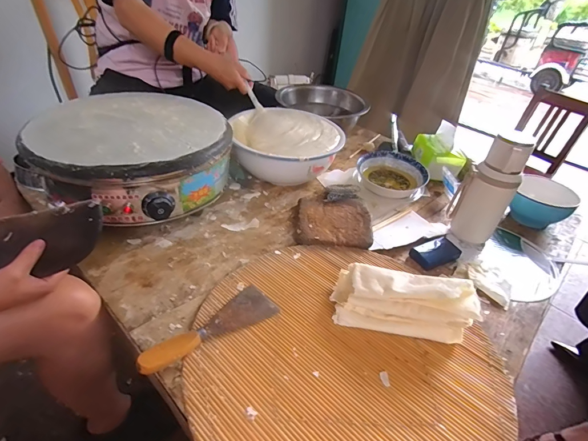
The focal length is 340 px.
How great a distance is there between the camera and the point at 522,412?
92.6cm

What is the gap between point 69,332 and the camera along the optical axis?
1.554ft

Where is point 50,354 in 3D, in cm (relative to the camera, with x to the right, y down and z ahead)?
(-34.6, 19.0, 48.1)

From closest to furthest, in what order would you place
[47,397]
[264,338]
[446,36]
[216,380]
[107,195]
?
[216,380] < [264,338] < [107,195] < [47,397] < [446,36]

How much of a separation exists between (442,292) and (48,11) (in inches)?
58.25

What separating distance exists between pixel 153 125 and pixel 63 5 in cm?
89.1

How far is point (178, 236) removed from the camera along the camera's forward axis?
25.50 inches

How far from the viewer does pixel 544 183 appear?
2.577ft

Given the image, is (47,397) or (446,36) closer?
(47,397)

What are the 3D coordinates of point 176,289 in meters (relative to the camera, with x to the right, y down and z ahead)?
(-0.189, 0.112, 0.545)

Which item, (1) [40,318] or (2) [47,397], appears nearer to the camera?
(1) [40,318]

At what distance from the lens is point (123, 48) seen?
1002 mm

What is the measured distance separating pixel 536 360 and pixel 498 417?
824mm

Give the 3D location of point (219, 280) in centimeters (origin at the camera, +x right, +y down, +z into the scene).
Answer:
(-12.5, 10.1, 56.6)

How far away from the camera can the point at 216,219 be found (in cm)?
69.6

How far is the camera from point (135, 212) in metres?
0.61

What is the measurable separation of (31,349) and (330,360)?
0.41 meters

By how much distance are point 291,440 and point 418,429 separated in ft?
0.49

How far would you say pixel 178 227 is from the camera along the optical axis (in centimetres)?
66.4

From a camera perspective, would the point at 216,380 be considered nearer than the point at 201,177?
Yes

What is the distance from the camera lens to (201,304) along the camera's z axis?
522 millimetres

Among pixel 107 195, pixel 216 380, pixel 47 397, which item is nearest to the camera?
pixel 216 380

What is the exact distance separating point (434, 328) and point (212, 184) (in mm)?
472
